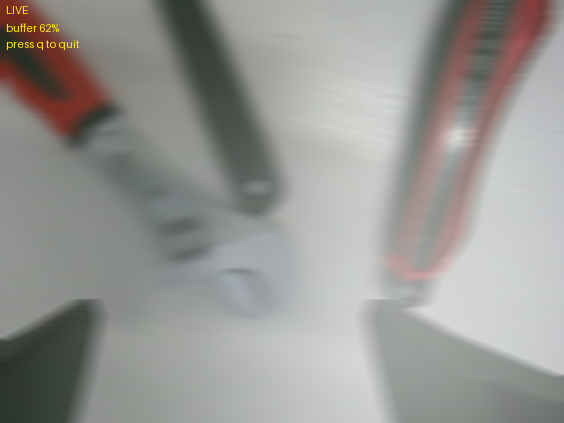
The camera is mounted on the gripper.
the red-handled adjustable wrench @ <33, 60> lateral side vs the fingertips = left
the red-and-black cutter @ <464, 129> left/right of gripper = right
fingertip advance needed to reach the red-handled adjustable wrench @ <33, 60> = 10.9 cm
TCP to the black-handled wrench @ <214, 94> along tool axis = 10.2 cm
